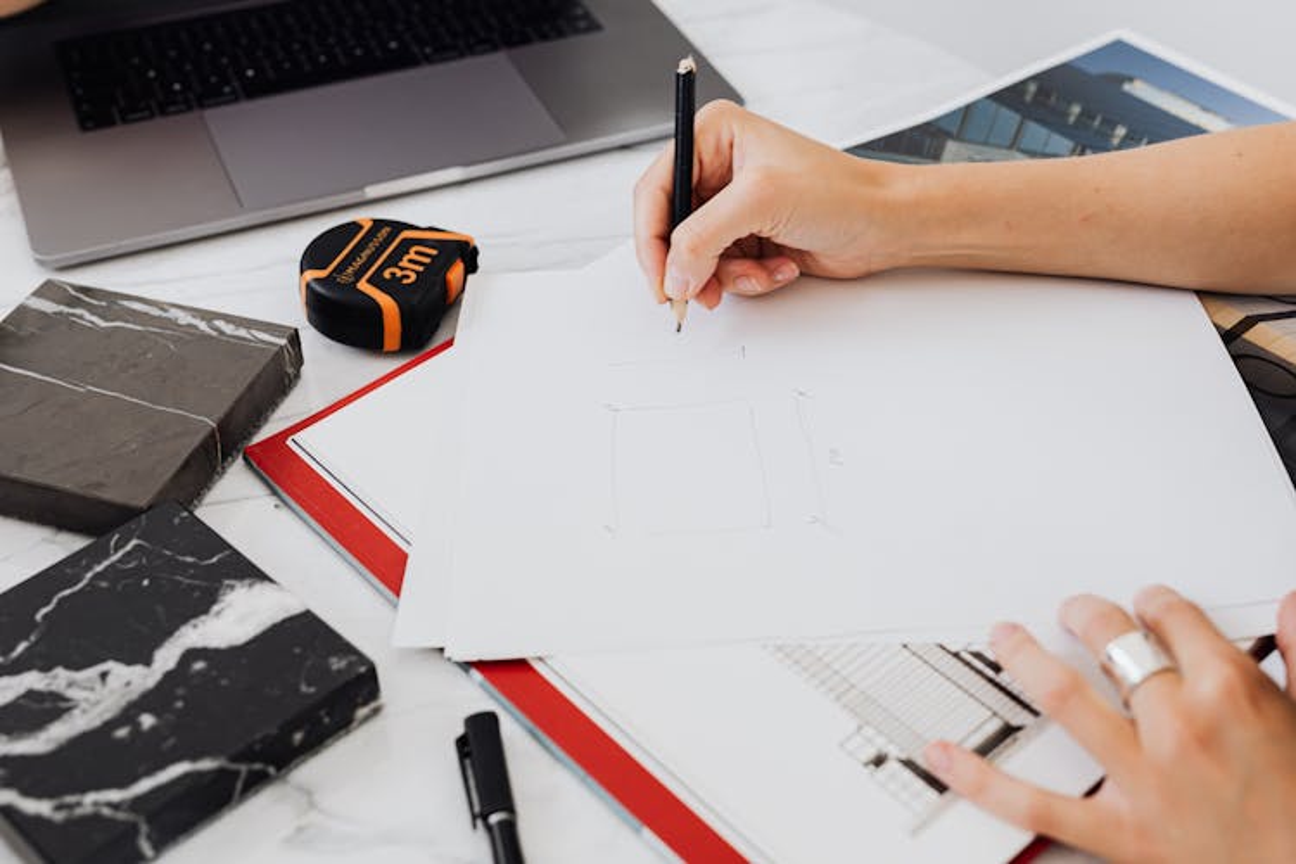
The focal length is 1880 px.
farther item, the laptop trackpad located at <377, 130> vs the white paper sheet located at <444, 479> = laptop trackpad
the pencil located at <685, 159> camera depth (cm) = 76.4
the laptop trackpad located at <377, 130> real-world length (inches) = 6.1
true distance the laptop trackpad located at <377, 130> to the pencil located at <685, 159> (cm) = 20.0
